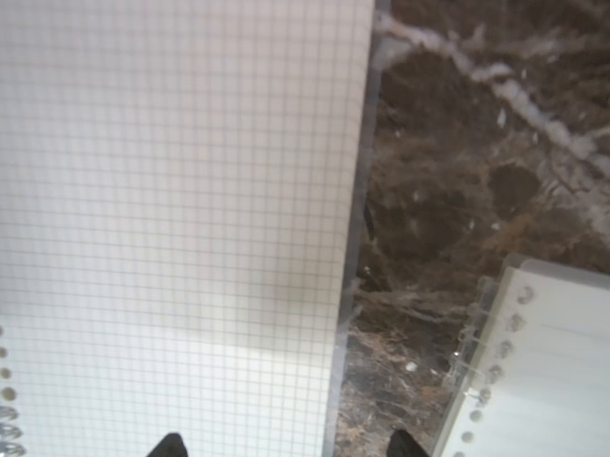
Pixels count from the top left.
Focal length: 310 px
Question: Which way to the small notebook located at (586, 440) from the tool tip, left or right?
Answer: Pretty sure it's right.

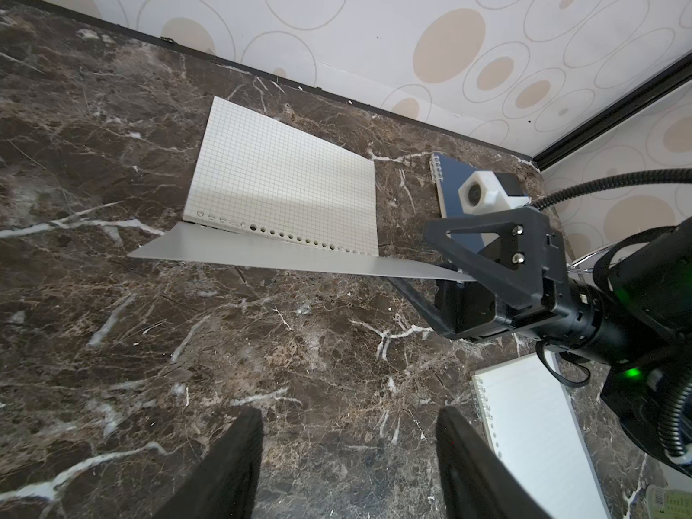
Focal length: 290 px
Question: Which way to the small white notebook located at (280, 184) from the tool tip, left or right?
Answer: Pretty sure it's left.

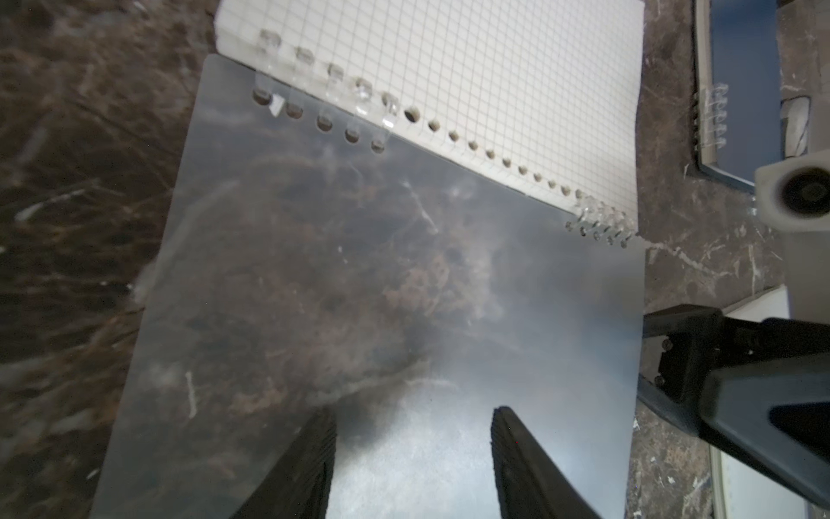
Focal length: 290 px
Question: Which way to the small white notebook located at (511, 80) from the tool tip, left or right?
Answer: Pretty sure it's right.

